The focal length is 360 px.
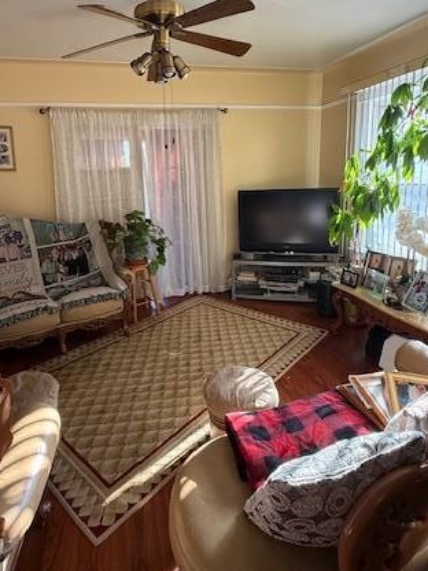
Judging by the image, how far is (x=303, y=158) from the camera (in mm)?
4059

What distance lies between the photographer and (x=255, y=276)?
3.97 m

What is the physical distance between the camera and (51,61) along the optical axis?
9.79 feet

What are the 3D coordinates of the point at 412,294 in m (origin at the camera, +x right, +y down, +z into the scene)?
(1.34, 0.04, 2.55)

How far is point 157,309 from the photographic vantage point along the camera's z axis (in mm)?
3710

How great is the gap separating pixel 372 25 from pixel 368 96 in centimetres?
70

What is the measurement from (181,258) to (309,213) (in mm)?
1444

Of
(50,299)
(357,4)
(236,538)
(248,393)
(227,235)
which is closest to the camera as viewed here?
(236,538)

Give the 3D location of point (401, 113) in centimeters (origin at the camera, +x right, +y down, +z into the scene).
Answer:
(131, -122, 246)

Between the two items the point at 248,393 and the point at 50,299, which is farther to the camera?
the point at 50,299

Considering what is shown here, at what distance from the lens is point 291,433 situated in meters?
1.50

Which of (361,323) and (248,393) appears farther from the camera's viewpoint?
(361,323)

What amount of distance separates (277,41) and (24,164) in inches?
101

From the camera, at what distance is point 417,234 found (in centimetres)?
245

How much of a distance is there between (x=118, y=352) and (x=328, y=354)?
1.65 metres

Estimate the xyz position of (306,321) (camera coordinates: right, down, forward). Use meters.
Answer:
(0.85, 0.31, 3.46)

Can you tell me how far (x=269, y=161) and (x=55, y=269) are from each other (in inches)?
100

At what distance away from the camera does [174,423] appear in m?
2.17

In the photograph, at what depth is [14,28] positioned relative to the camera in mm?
2240

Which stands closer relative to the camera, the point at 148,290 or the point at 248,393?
the point at 248,393

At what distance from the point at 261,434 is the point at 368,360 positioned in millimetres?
1713

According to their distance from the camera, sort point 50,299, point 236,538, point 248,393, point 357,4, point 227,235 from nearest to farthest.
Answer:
point 236,538 → point 248,393 → point 357,4 → point 50,299 → point 227,235

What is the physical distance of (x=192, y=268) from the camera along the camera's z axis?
13.2 feet
